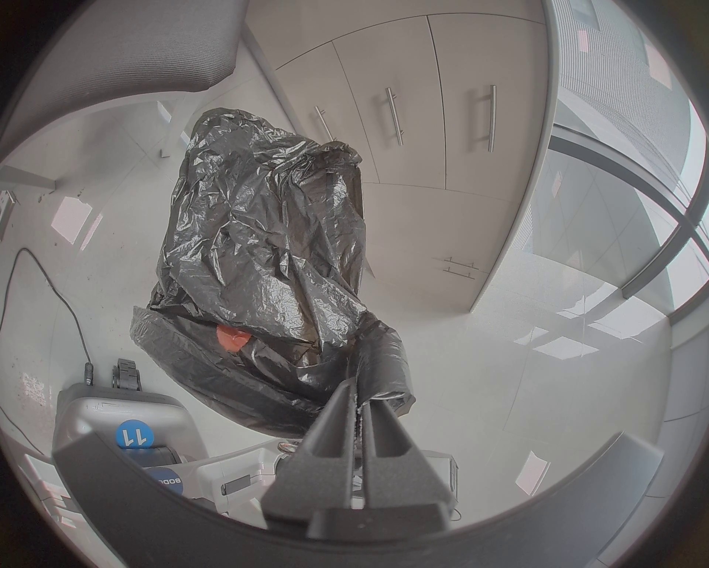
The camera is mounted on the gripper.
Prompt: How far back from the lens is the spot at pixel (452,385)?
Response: Roughly 88.7 centimeters.

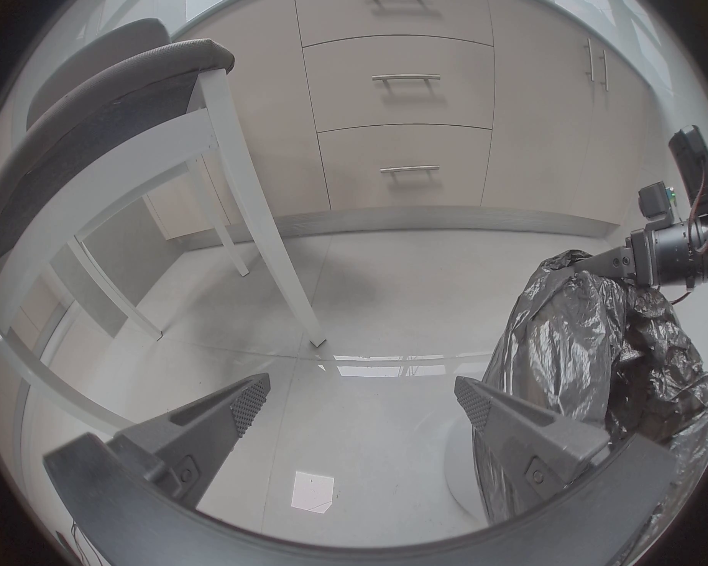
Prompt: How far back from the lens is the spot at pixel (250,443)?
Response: Roughly 24.9 centimeters.

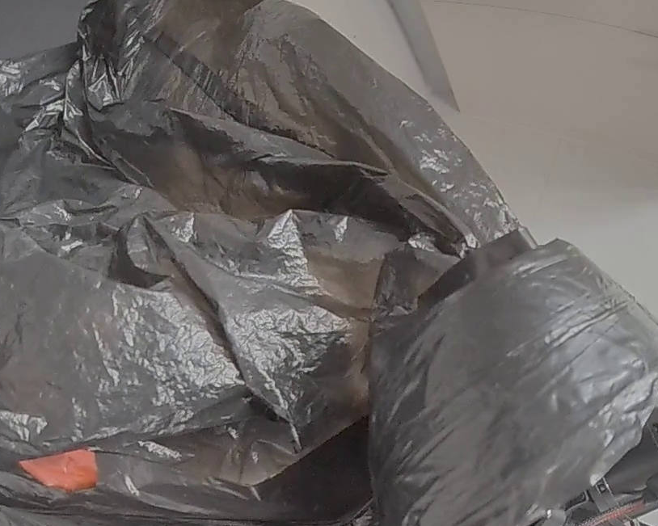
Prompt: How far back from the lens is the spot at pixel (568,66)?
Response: Roughly 73.1 centimeters.

